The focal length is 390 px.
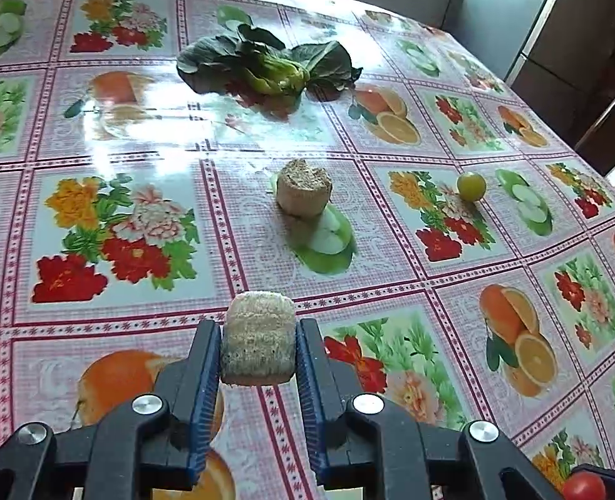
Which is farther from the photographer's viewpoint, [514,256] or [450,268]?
[514,256]

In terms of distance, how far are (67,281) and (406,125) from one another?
13.03 inches

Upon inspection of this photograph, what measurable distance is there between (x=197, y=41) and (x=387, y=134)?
20.1cm

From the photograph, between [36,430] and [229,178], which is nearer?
[36,430]

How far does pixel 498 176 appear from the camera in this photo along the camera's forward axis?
36.5 centimetres

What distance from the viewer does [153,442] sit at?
0.228 ft

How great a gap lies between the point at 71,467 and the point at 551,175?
1.605 feet

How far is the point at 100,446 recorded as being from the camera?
6.0 cm

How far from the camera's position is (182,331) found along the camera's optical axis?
175 mm

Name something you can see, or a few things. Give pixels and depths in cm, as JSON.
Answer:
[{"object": "leafy green vegetable", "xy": [268, 68], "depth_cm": 30.6}, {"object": "small green fruit", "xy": [470, 185], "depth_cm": 31.6}]

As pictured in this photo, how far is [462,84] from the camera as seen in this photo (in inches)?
18.23

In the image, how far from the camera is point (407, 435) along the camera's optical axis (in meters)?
0.072

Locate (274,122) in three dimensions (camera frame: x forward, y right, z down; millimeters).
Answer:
(302, -25, -104)

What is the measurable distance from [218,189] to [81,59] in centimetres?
18.9

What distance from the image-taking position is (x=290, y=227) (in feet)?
0.788

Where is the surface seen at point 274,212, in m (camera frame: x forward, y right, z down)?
(0.243, -0.021, -0.024)

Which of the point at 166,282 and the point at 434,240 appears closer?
the point at 166,282

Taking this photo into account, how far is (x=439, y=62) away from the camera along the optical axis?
473mm
